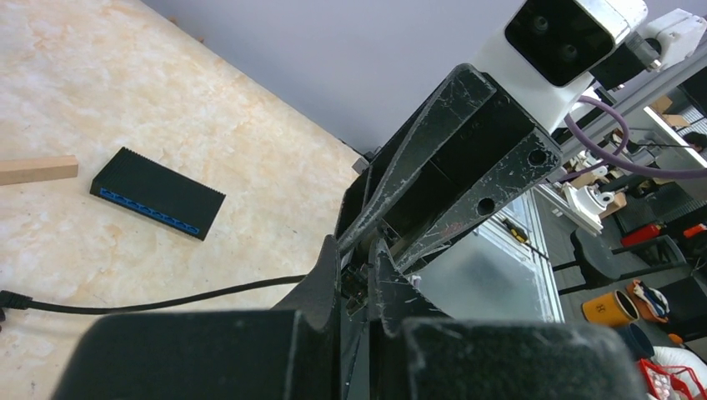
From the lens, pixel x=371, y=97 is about 78 cm away.
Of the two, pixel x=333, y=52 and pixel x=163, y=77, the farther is pixel x=333, y=52.
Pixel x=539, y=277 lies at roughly 92 cm from the camera.
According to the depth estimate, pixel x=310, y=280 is 10 cm from the camera.
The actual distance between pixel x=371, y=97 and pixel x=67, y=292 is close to 62 cm.
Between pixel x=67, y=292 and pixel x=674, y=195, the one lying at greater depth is pixel x=674, y=195.
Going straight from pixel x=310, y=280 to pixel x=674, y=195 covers 534 cm.
